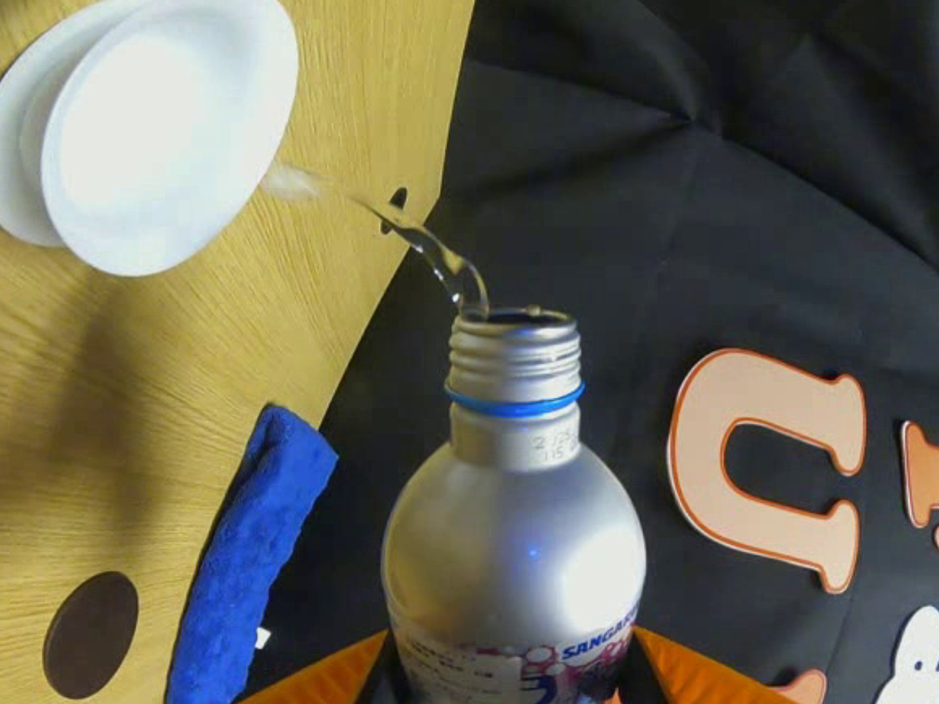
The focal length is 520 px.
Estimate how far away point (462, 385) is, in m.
0.089
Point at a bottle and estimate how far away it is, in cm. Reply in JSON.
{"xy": [514, 557], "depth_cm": 8.5}
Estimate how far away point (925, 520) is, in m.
0.611
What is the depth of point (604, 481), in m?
0.098
